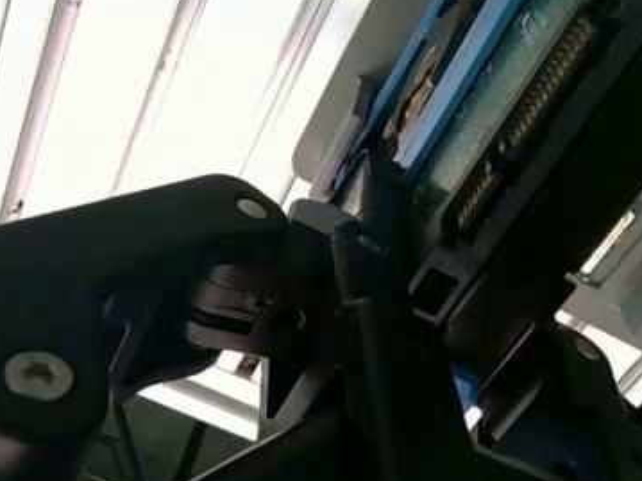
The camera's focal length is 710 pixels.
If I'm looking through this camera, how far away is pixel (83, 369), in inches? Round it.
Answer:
The camera is 3 in from pixel (83, 369).
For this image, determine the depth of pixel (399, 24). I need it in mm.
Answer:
I'd estimate 251 mm.
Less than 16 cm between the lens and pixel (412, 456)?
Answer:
yes
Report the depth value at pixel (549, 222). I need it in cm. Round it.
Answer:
The camera is 10 cm from pixel (549, 222).
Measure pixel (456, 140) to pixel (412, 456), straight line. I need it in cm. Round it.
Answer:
8 cm or so.
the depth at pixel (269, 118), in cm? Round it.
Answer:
About 28 cm.
